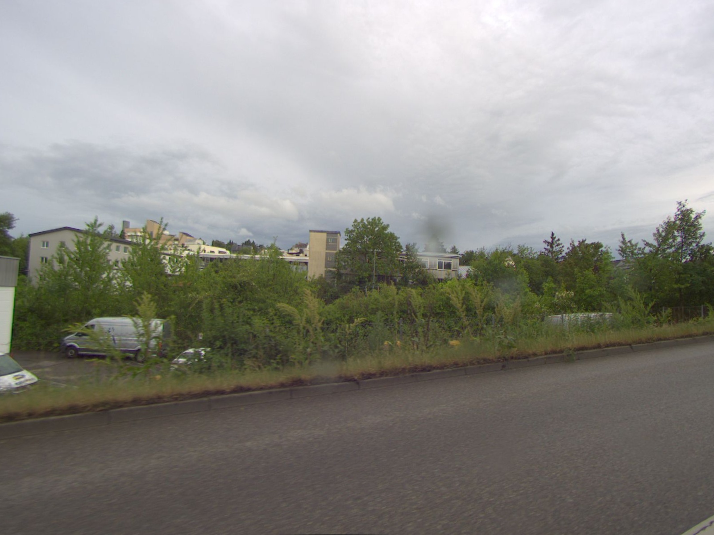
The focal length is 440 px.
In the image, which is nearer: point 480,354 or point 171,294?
point 480,354

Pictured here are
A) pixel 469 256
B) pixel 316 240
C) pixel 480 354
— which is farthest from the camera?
pixel 316 240

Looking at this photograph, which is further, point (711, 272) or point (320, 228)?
point (320, 228)

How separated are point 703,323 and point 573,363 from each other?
711 cm

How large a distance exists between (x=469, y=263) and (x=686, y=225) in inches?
1820

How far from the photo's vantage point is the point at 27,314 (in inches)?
1178

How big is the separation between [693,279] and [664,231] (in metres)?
3.09

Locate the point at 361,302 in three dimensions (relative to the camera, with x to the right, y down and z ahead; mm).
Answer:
(234, 2144, 27605)

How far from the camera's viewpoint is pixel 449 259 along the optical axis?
248 feet

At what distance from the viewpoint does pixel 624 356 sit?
8.70 meters

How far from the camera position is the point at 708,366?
782 centimetres

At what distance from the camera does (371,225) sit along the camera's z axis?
232 ft

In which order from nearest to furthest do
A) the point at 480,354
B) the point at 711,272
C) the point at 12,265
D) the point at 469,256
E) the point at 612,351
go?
the point at 480,354 → the point at 612,351 → the point at 12,265 → the point at 711,272 → the point at 469,256

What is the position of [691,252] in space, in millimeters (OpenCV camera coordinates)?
(20147, -889, 27507)

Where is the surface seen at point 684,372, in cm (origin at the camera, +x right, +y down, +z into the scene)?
(518, 161, 720)

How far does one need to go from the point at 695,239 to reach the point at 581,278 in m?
6.93

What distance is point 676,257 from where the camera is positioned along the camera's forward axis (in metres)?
28.2

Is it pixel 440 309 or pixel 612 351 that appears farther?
pixel 440 309

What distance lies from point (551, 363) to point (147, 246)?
2839cm

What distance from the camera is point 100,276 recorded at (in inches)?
1200

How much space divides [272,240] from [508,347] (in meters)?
24.8

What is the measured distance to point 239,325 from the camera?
6.91 m

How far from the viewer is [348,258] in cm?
6795
